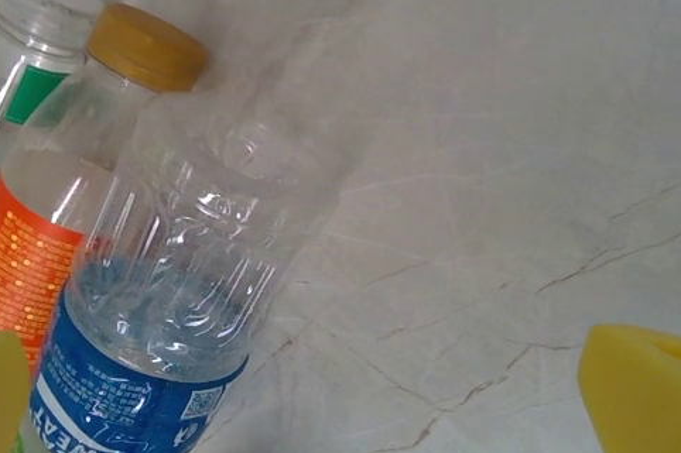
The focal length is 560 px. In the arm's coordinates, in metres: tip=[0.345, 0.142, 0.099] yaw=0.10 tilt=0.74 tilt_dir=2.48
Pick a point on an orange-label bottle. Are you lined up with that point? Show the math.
Orange-label bottle: pixel (12, 273)
Going straight down, the gripper lands at: (461, 271)
Error right in the image ≈ -0.142 m
Error up in the image ≈ -0.005 m
Image right, in the arm's axes = (cos(yaw), sin(yaw)) = (cos(0.10), sin(0.10)) = (0.995, 0.100)
Image up, in the arm's axes = (-sin(yaw), cos(yaw)) = (-0.100, 0.995)
Move = error right × image right + error up × image up = -0.142 × (0.995, 0.100) + (-0.005) × (-0.100, 0.995) = (-0.141, -0.019) m
New position = tip + move = (0.345, 0.142) + (-0.141, -0.019) = (0.204, 0.123) m
Distance to move = √((-0.141)² + (-0.019)²) = 0.142 m
Lined up (within 0.02 m)? 0.142 ≥ 0.02, so no
